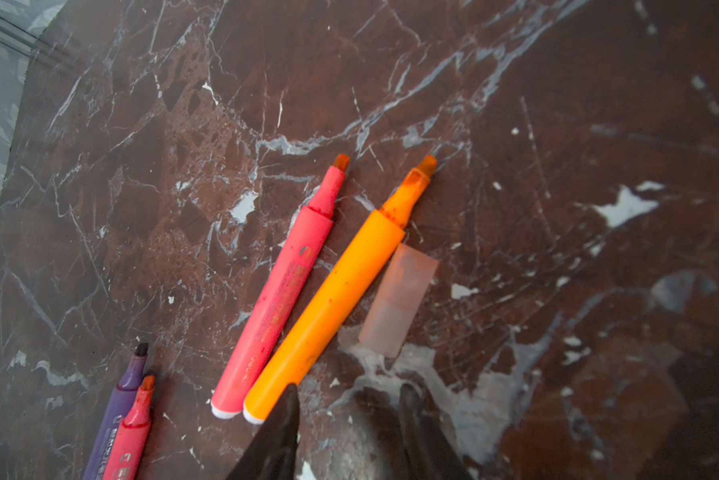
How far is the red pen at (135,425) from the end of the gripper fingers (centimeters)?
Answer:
14.3
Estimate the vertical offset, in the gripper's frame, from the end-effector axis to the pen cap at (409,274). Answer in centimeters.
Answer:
up by 3.1
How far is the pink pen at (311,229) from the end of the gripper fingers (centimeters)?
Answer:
6.0
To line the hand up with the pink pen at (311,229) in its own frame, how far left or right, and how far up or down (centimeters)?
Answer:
left by 1.3, then up by 4.1
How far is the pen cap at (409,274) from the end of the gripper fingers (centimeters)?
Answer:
4.8
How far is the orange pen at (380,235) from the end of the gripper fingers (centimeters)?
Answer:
5.5
